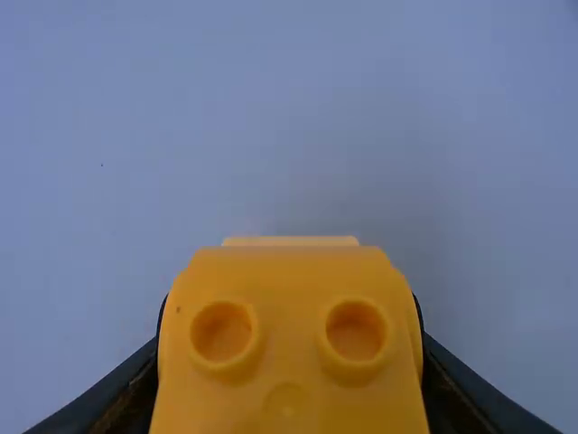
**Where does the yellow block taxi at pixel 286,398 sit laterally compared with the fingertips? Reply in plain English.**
0.001 meters to the left, roughly.

